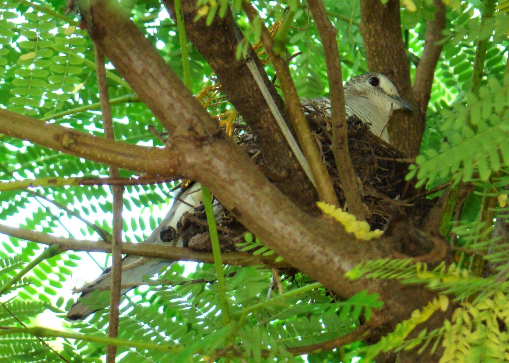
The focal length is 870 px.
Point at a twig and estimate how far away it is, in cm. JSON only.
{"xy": [152, 284], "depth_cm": 43.1}
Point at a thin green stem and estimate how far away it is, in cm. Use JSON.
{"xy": [216, 253], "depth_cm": 37.9}
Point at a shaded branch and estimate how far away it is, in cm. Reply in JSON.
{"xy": [116, 209], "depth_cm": 39.6}
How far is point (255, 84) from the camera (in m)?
0.411
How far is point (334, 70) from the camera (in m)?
0.365
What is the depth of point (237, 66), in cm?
41.0
